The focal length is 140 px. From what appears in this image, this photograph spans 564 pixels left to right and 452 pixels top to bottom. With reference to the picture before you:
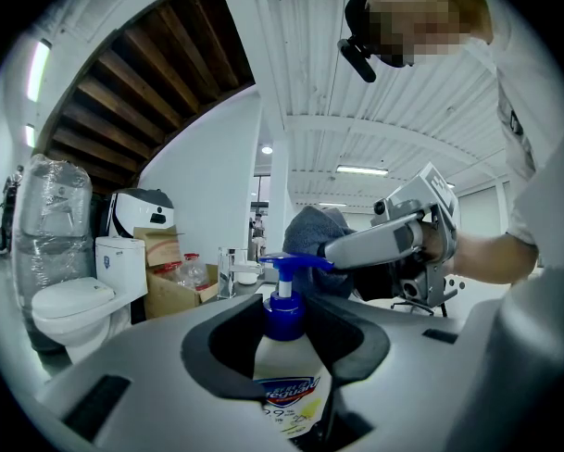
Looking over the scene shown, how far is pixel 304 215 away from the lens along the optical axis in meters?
0.13

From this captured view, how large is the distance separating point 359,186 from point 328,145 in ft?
7.68

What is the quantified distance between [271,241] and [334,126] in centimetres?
197.0

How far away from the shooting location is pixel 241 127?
1.29m

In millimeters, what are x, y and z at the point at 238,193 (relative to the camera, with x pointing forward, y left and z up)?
(1207, 390, 295)

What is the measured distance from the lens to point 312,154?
287.3cm

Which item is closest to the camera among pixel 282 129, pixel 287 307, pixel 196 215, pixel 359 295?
pixel 287 307

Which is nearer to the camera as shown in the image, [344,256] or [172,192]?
[344,256]

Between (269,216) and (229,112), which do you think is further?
(269,216)

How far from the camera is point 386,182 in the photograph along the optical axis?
355.2 cm

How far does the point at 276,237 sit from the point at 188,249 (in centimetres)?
116.5

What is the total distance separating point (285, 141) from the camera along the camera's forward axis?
2142mm

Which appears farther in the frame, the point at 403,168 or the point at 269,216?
the point at 403,168

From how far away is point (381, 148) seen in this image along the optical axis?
90.41 inches

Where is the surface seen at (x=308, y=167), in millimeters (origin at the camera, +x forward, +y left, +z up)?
(3487, -704, 1551)

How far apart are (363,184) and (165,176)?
16.109 feet

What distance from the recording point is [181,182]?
50.06 inches

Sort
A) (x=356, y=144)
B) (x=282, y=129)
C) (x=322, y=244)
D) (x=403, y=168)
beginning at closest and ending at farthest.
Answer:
1. (x=322, y=244)
2. (x=282, y=129)
3. (x=356, y=144)
4. (x=403, y=168)

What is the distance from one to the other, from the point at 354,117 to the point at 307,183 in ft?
8.67

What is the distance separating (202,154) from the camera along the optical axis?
128.8 centimetres

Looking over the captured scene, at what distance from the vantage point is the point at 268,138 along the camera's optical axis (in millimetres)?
2824

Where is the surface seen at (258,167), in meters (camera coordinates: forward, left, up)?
(4.427, 0.771, 1.962)

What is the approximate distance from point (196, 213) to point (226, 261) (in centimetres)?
103.5
